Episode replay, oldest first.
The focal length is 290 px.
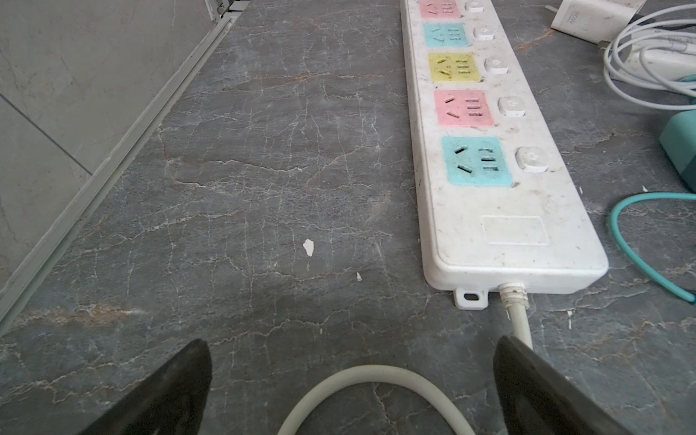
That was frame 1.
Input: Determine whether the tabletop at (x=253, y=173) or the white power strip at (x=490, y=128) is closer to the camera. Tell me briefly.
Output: The white power strip is closer to the camera.
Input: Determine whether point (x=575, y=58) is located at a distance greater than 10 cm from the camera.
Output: Yes.
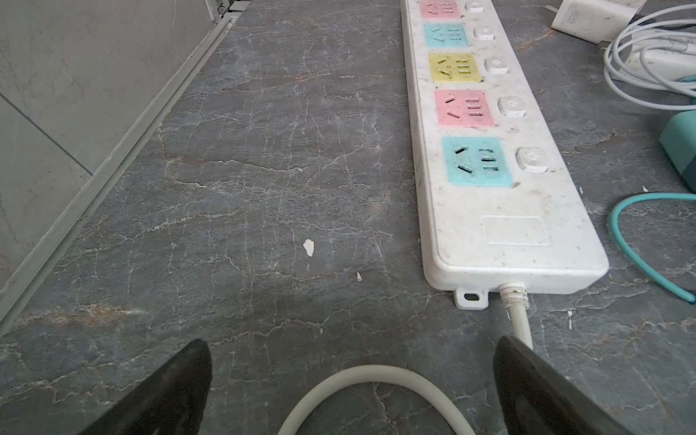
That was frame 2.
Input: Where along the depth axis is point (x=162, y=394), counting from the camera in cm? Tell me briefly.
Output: 7.7 cm, roughly.
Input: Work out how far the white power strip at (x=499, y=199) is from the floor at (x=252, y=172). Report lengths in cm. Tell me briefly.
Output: The distance is about 15.8 cm.
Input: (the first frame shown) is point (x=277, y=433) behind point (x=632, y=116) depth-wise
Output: No.
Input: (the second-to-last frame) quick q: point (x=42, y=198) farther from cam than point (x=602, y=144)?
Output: Yes.
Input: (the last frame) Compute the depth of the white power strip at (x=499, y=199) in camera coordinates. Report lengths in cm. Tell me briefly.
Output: That's 15.2 cm.
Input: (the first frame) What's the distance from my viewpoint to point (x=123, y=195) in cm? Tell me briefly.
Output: Roughly 20.0 cm.
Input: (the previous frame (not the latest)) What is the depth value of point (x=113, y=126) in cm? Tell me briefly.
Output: 28.7 cm or so.
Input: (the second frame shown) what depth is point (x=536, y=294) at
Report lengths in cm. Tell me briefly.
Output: Somewhere near 15.7 cm.
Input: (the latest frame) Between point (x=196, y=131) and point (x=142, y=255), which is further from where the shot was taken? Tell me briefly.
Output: Point (x=196, y=131) is the more distant one.
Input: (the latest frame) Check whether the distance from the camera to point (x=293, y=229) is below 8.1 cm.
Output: No.
